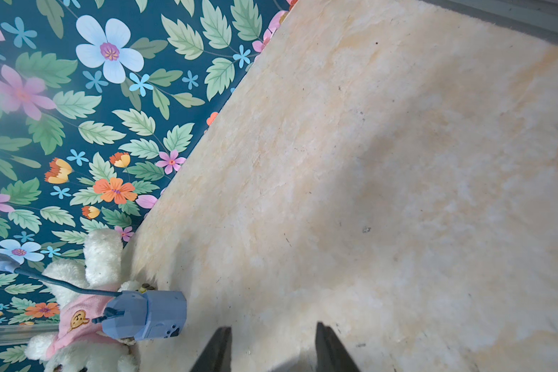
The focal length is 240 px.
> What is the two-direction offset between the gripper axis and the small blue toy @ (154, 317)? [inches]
left 6.0; down 7.2
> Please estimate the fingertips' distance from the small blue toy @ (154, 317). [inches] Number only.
11.3
